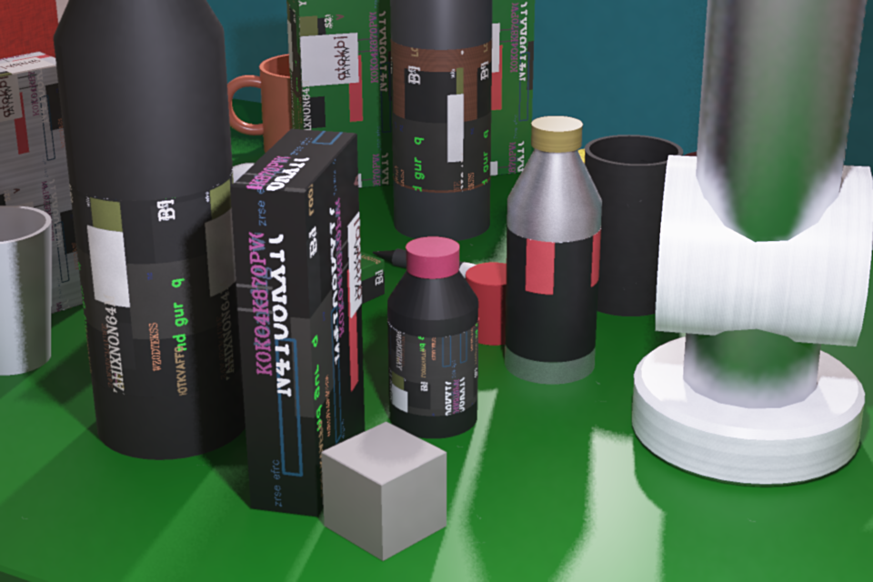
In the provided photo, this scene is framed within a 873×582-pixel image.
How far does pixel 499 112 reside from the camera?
4.034 ft

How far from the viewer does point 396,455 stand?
0.730 meters

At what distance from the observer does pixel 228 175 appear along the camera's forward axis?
78.4 cm

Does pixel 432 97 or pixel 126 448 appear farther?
pixel 432 97

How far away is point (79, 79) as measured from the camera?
73.3 centimetres

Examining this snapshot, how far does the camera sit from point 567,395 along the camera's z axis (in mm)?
884

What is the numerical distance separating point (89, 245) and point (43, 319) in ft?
0.509

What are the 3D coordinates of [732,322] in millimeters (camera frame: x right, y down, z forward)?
(158, 17, 772)

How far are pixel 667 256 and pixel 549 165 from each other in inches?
4.85

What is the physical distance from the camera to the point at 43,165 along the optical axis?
0.955 m

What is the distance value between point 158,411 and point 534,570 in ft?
0.758

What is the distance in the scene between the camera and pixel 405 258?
1056 mm

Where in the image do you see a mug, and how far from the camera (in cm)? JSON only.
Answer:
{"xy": [629, 218], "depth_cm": 95.8}

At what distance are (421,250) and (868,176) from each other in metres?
0.243

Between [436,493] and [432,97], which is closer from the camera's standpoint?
[436,493]

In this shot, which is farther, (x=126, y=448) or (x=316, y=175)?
(x=126, y=448)

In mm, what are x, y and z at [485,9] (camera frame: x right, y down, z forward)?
(35, -205, 1057)

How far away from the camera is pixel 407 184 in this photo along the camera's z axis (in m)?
1.105
